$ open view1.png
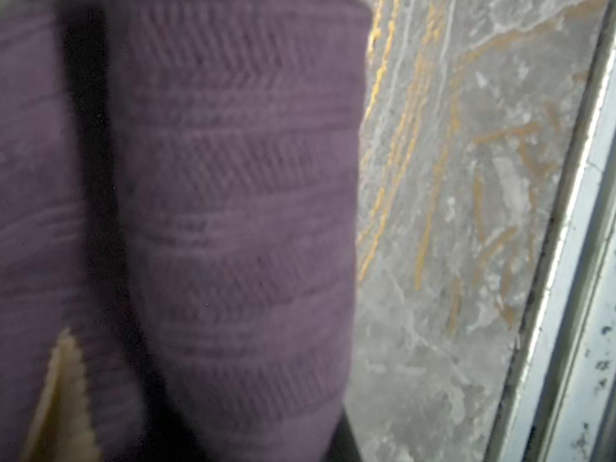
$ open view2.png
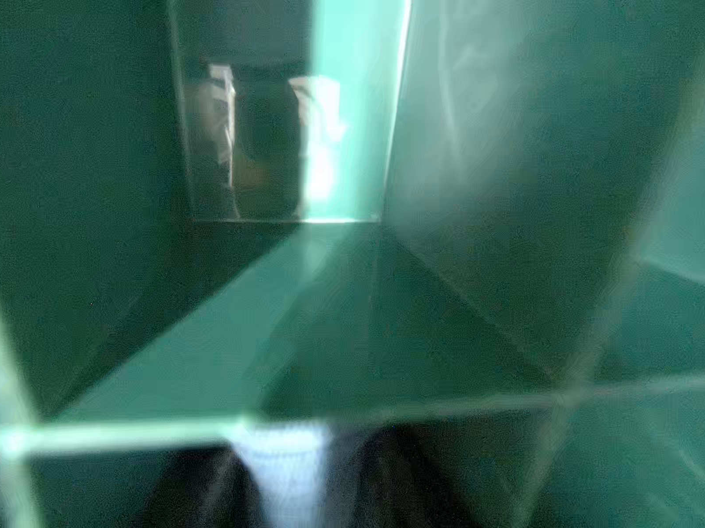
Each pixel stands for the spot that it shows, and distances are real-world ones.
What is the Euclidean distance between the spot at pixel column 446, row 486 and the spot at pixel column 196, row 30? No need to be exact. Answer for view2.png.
About 117 mm, straight-line.

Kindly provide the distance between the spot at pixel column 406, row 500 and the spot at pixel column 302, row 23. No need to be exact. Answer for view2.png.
That's roughly 108 mm.

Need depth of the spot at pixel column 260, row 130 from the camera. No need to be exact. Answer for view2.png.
It's 82 mm away.

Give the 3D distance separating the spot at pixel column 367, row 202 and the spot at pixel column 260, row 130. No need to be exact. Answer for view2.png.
Straight line: 38 mm.

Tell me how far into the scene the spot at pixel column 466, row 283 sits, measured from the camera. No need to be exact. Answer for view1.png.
The depth is 129 mm.

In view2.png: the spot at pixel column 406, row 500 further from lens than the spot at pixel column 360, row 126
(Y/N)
N

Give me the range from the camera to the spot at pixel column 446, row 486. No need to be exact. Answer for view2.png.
Roughly 69 mm from the viewpoint.

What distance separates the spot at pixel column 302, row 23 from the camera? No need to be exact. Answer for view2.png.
I'd estimate 75 mm.

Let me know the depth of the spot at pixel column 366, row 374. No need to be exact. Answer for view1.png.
Estimated at 126 mm.

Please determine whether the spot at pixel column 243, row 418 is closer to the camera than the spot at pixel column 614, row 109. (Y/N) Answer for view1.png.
Y

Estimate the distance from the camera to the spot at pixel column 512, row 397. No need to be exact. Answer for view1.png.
151 mm or so.

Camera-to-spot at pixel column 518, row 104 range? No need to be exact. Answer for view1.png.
Looks like 115 mm.

